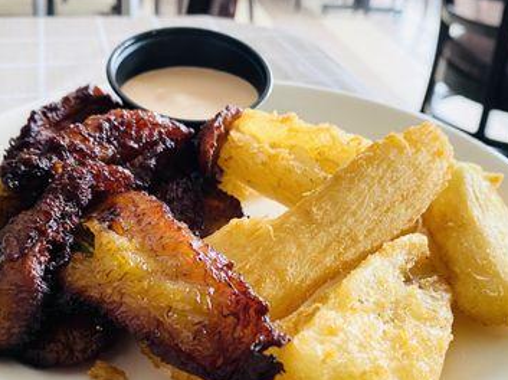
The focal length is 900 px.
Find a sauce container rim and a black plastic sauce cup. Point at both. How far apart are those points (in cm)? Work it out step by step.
Sauce container rim: at (192, 33), depth ≈ 40.5 cm
Black plastic sauce cup: at (186, 56), depth ≈ 40.8 cm
Difference across the image ≈ 1.0 cm
Depth difference = 40.8 − 40.5 = 0.3 cm
Straight-line distance = √(difference across the image² + depth difference²) = √(1.0² + 0.3²) = 1.0 cm
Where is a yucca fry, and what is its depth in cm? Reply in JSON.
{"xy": [341, 218], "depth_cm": 28.8}
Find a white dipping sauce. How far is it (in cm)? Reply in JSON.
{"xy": [189, 91], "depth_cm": 39.5}
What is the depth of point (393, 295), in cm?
27.6
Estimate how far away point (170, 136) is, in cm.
31.9
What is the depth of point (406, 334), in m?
0.267
